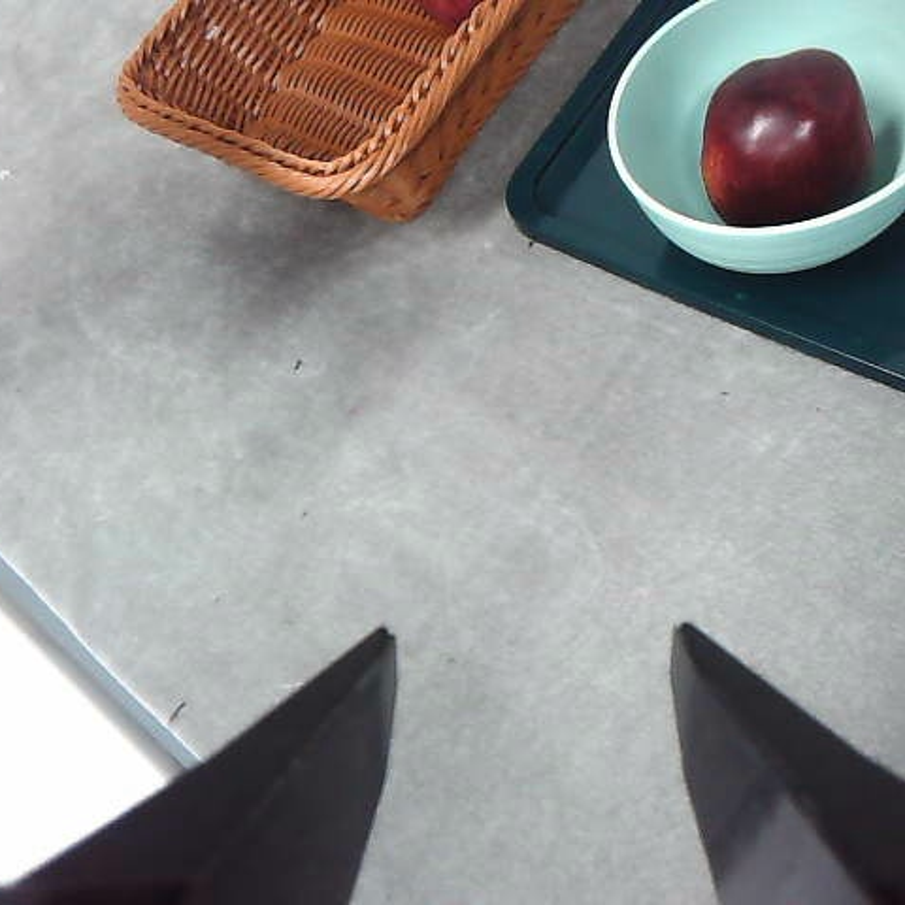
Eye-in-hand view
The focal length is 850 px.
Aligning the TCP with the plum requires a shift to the right.
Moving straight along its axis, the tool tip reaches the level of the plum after 21 centimetres.
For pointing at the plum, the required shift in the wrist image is up.
